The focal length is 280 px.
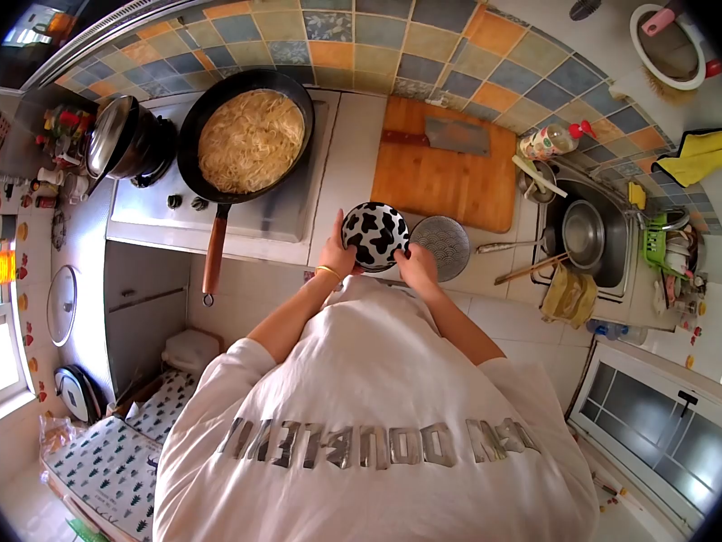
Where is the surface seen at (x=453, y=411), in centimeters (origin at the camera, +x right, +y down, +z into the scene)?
(8.4, 12.6, 21.8)

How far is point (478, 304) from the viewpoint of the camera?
4.849 feet

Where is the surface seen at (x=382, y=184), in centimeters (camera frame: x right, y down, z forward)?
(5.2, -21.3, 66.1)

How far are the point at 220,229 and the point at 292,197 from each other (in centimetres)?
27.1

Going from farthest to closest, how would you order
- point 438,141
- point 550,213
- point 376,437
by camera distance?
point 550,213
point 438,141
point 376,437

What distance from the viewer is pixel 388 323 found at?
340mm

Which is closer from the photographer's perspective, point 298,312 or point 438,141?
point 298,312

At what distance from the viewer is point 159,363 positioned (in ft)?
3.291

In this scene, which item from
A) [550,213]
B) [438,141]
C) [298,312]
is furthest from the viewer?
[550,213]

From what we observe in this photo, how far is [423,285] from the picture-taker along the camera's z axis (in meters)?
0.484

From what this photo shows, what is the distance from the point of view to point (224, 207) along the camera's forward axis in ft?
1.653

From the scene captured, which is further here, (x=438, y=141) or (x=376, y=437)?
(x=438, y=141)

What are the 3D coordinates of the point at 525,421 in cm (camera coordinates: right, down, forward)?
(17.4, 15.6, 22.2)

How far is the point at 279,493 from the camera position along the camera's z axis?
14.4 centimetres

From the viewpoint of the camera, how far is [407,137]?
626 millimetres

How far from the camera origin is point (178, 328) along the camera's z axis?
122.7 centimetres

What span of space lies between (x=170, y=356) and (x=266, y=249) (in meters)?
0.897

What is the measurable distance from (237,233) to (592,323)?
2464 millimetres

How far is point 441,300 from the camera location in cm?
46.4

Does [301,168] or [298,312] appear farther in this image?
[301,168]

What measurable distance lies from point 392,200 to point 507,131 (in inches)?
16.34

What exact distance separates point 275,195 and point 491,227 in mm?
627

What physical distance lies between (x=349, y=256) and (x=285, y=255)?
0.218m
